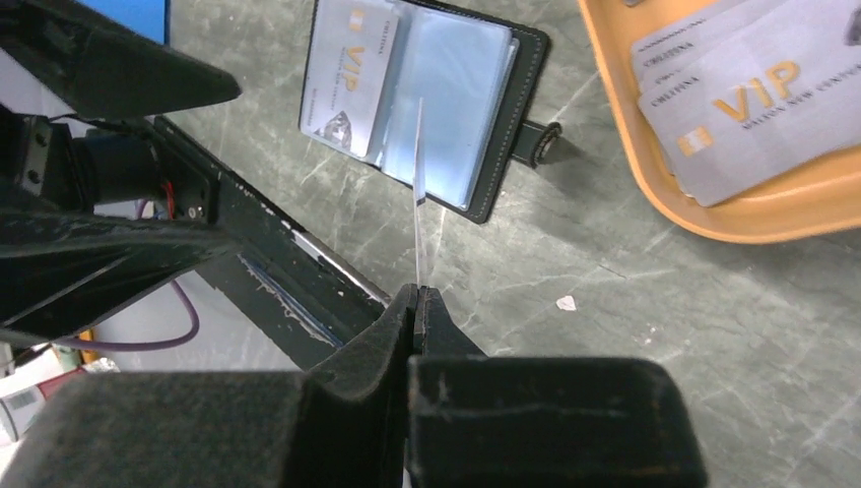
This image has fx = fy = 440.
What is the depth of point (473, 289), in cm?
26.9
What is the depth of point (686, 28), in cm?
17.5
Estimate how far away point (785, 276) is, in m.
0.18
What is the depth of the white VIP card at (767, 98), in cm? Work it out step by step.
True size ≈ 5.4 cm
Edges: (740, 33), (796, 166)
Size in the image = √((796 - 740)² + (166 - 33)²) = 144 px
Distance = focal length × true size / size in the image = 440 × 5.4 / 144 = 16.5 cm
